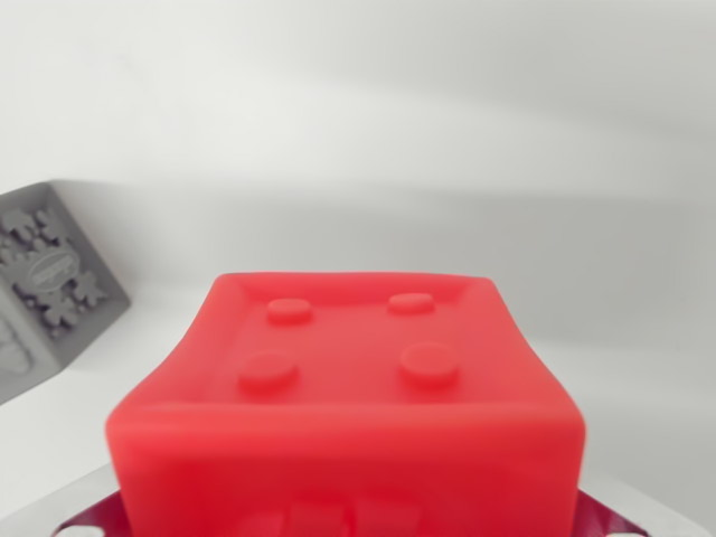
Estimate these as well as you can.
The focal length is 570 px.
Query: Camera distance of the surface at (12, 267), in inches? Reply in plain English.
Result: It's about 6.7 inches away.
Query: Give the depth of the surface at (297, 484) relative to the camera. I need it in inches. Reply in plain English.
Result: It's about 2.7 inches away.
Query: Depth reading at the surface at (603, 426), in inches? Reply in plain English.
Result: The surface at (603, 426) sits about 9.2 inches away.
Query: How much more depth does the surface at (685, 263) have than the surface at (429, 499), in inches? Reply in plain English.
Result: About 5.6 inches further away.
